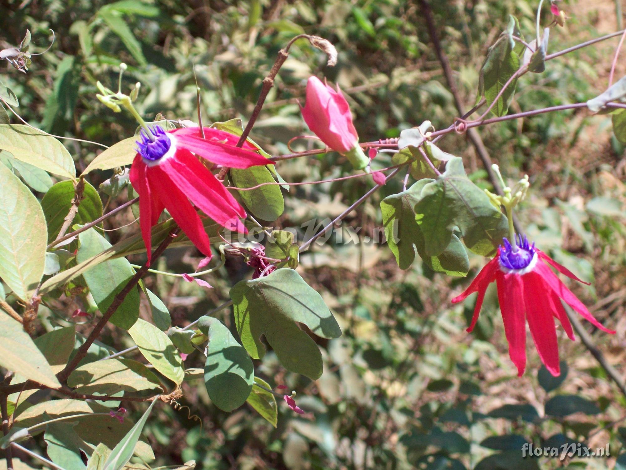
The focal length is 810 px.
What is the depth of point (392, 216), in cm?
29.1
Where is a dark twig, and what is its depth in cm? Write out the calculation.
Pixel: (114, 307)
Edge pixels: (59, 379), (176, 227)
Size in pixels = √((176 - 59)² + (379 - 227)²) = 192 px
Real size ≈ 6.8 cm
Distance = focal length · real size / size in pixels = 810 · 6.8 / 192 = 28.7 cm
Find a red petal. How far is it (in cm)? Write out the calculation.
Pixel: (144, 201)
Edge pixels: (137, 153), (149, 262)
Size in pixels = √((149 - 137)² + (262 - 153)²) = 110 px
Real size ≈ 3.5 cm
Distance = focal length · real size / size in pixels = 810 · 3.5 / 110 = 25.8 cm
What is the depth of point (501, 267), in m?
0.266
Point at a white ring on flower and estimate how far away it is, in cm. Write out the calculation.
Pixel: (522, 270)
Edge pixels: (502, 271), (536, 263)
Size in pixels = √((536 - 502)² + (271 - 263)²) = 35 px
Real size ≈ 1.2 cm
Distance = focal length · real size / size in pixels = 810 · 1.2 / 35 = 27.8 cm
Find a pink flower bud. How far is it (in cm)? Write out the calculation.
Pixel: (332, 120)
Edge pixels: (308, 80), (361, 168)
Size in pixels = √((361 - 308)² + (168 - 80)²) = 103 px
Real size ≈ 3.2 cm
Distance = focal length · real size / size in pixels = 810 · 3.2 / 103 = 25.2 cm
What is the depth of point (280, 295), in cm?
28.2
